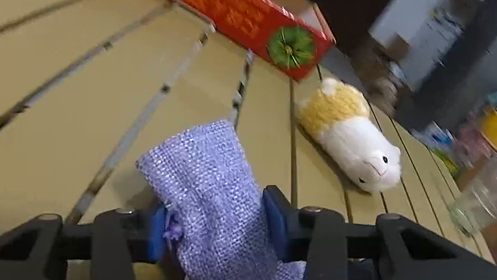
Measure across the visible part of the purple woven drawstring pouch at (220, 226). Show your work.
Physical size ≈ 4.0 cm
Endpoints: (176, 250), (262, 205)
Size in the image = √((262 − 176)² + (250 − 205)²) = 97 px
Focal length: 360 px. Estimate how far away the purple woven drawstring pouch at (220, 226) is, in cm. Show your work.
Distance from the camera = focal length × physical size ÷ size in the image = 360 × 4.0 ÷ 97 = 14.8 cm
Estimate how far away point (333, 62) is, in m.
3.24
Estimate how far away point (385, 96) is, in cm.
271.0
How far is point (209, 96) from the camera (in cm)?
29.4
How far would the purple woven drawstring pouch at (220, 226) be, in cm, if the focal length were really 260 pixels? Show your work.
Distance from the camera = focal length × physical size ÷ size in the image = 260 × 4.0 ÷ 97 = 10.7 cm
